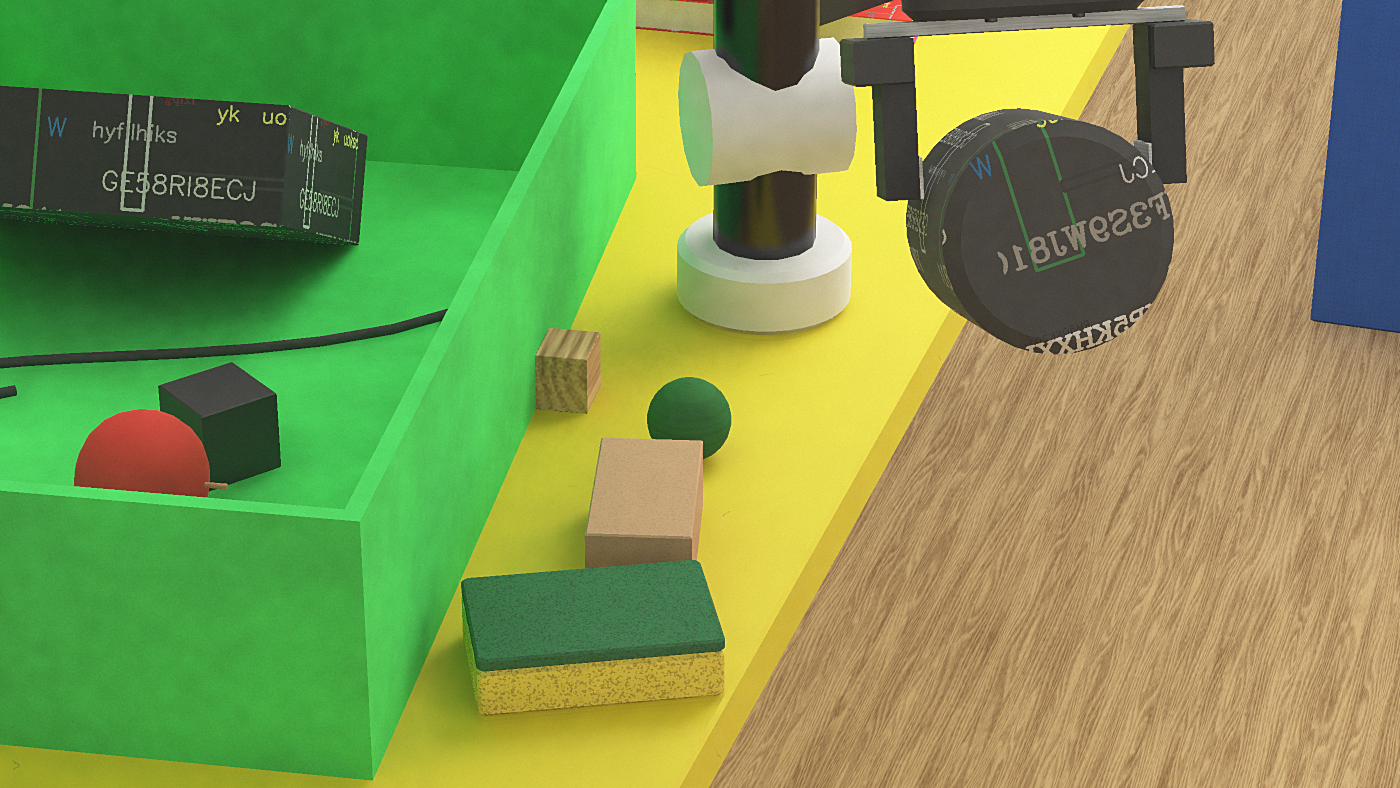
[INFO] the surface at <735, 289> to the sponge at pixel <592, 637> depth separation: 0.30 metres
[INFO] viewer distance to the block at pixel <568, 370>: 1.60 metres
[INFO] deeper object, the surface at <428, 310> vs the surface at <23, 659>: The surface at <428, 310>
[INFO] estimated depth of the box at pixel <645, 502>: 1.46 metres
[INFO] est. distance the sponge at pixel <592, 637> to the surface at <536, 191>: 0.28 metres
